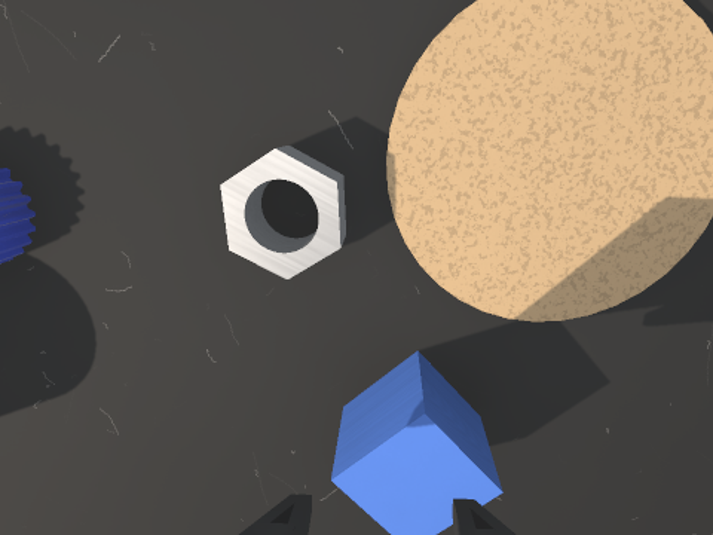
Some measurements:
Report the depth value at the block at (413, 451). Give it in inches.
approximately 4.9 in
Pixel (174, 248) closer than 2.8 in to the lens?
nope
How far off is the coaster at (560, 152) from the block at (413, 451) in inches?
approximately 3.7 in
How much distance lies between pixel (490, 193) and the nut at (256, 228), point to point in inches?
approximately 2.8 in
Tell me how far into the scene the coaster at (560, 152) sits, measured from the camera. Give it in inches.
approximately 5.0 in
